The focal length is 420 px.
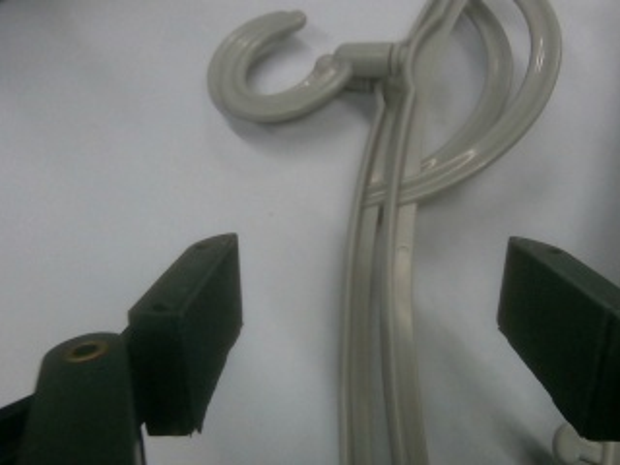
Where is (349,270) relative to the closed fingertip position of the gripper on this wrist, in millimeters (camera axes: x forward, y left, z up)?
(36, 1, -7)

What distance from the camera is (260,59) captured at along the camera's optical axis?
20.4 centimetres

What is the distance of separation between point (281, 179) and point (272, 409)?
0.284ft

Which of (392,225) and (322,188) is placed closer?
(392,225)

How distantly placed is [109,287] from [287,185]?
0.08 metres

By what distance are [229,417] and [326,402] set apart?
0.03m

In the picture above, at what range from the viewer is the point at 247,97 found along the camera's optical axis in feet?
0.61

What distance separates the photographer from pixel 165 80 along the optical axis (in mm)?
209

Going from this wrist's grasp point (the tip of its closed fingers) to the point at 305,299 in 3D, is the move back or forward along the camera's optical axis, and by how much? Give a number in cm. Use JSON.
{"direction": "forward", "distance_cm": 3.7}

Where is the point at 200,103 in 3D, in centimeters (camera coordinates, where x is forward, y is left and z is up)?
(19.9, 5.1, 6.0)

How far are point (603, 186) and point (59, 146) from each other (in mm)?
231

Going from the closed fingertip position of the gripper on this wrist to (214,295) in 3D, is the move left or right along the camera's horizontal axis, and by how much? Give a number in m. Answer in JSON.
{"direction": "left", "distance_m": 0.033}

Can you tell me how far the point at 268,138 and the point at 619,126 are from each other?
140 mm

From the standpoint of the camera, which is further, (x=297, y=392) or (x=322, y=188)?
(x=322, y=188)

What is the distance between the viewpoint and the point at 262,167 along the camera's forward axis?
0.578 feet

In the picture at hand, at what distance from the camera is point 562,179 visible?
150mm

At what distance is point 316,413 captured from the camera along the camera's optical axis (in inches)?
5.18

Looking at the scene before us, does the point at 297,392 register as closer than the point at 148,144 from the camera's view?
Yes

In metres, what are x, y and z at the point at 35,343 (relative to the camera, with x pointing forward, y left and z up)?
(0.159, 0.100, -0.041)

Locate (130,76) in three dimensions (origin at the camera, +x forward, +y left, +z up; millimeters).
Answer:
(215, 89, 78)

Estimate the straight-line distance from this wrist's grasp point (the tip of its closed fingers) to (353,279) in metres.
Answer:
0.04

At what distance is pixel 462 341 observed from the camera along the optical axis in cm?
13.2

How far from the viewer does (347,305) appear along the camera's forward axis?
0.468 ft

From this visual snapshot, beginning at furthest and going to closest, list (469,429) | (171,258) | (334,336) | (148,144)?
(148,144), (171,258), (334,336), (469,429)

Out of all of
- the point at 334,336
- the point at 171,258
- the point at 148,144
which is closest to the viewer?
the point at 334,336

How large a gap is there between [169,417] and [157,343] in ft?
0.04

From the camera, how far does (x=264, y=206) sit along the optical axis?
0.17 metres
